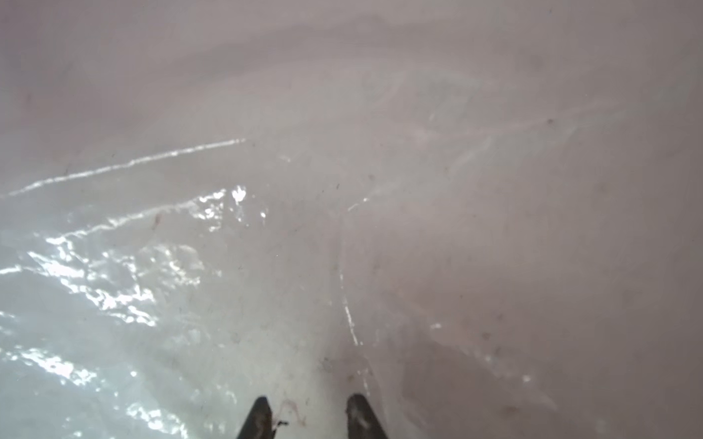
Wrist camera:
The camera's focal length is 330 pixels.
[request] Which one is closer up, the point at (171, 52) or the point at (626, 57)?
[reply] point at (626, 57)
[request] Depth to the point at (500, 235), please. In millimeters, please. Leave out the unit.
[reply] 110
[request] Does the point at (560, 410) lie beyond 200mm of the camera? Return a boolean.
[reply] False
